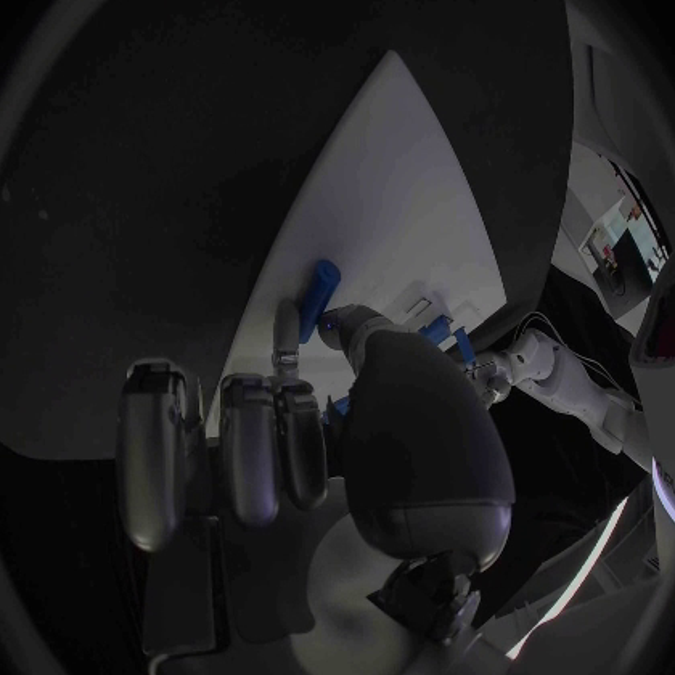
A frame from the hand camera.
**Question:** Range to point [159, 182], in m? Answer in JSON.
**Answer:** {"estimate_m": 0.055}

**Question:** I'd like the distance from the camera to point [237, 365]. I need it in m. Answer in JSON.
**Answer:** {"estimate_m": 0.154}

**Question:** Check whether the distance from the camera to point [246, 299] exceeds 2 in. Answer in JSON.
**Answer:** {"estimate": true}

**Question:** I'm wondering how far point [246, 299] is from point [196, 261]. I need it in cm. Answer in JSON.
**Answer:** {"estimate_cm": 3.6}

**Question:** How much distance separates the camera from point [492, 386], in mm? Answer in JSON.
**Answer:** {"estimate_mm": 358}

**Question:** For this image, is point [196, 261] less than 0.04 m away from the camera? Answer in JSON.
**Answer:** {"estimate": false}

